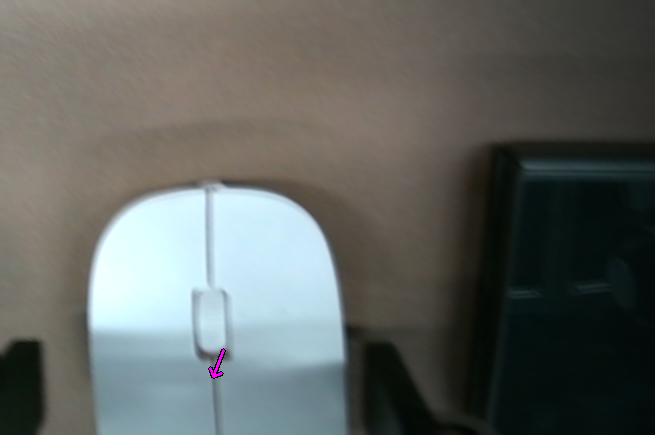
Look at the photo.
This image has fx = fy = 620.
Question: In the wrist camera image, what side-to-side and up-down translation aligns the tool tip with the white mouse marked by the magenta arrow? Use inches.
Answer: Right by 0.2 inches, up by 0.6 inches.

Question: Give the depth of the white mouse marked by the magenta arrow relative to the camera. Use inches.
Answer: 5.3 inches.

